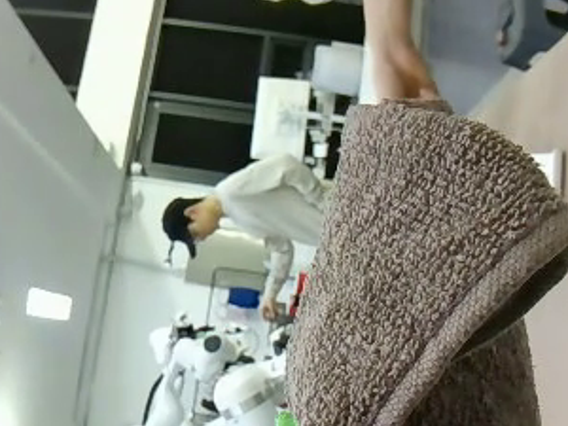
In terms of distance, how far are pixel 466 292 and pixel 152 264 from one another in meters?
6.14

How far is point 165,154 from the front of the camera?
21.307ft

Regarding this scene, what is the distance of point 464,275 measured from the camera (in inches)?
5.15

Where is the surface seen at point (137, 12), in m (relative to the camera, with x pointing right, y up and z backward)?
(-1.322, 1.879, -6.146)

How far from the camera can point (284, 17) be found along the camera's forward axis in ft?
21.71

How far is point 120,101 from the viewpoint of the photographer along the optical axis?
6125 mm

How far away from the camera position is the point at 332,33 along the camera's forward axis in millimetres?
6631

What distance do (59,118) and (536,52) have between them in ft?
10.80

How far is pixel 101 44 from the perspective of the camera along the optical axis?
20.107 feet

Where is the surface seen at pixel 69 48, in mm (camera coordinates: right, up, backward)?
(-1966, 1561, -6112)

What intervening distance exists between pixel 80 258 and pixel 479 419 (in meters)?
5.41

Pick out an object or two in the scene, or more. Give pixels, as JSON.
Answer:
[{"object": "brown towel", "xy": [428, 292]}]

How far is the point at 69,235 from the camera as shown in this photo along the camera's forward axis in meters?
4.96

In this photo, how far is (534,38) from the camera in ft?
7.15
